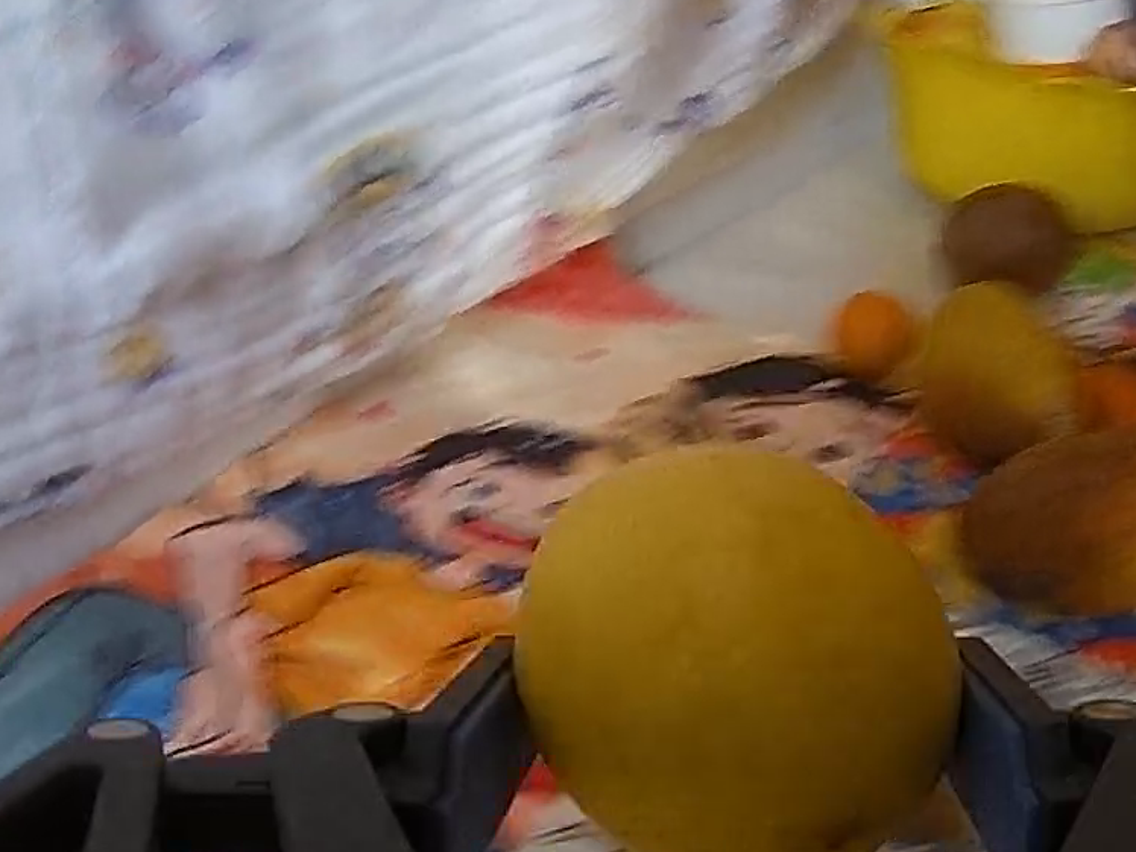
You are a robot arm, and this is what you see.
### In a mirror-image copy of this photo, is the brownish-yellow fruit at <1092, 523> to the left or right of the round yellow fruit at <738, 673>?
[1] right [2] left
[2] left

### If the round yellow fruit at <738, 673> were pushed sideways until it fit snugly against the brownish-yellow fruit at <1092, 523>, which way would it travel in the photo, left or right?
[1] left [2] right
[2] right

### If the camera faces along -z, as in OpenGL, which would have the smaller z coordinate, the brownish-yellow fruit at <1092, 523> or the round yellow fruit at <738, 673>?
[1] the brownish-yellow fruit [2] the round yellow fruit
[1] the brownish-yellow fruit

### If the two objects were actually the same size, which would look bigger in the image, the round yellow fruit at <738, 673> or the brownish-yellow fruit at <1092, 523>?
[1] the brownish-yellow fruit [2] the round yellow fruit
[2] the round yellow fruit

